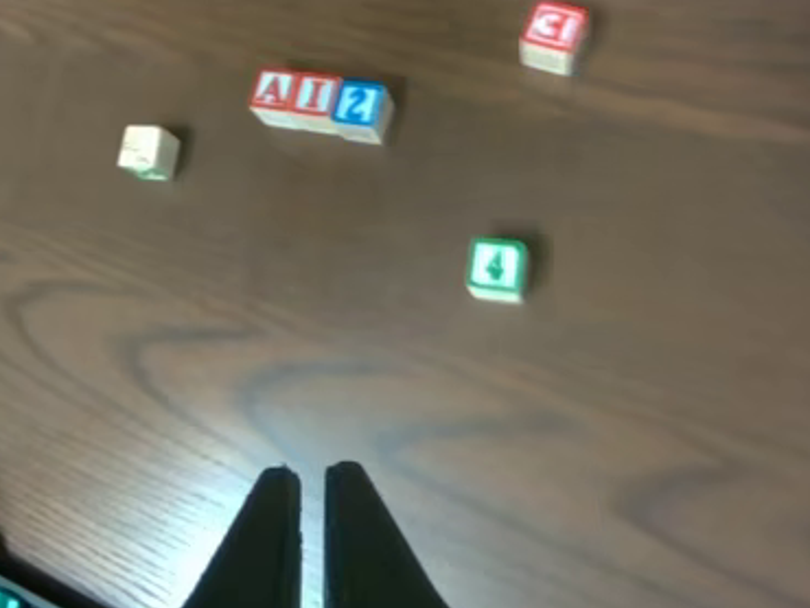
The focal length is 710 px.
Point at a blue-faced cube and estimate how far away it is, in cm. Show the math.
Pixel: (364, 106)
Edges: (333, 112), (392, 112)
Span in pixels = 392 − 333 = 59 px
Actual span ≈ 3.9 cm
Distance = focal length × actual span ÷ span in pixels = 710 × 3.9 ÷ 59 = 46.9 cm
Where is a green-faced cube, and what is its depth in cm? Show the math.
Pixel: (495, 281)
Edges: (496, 239), (496, 300)
Span in pixels = 300 − 239 = 61 px
Actual span ≈ 3.5 cm
Distance = focal length × actual span ÷ span in pixels = 710 × 3.5 ÷ 61 = 40.7 cm
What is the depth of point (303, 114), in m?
0.47
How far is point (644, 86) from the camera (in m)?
0.43
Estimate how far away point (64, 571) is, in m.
0.48
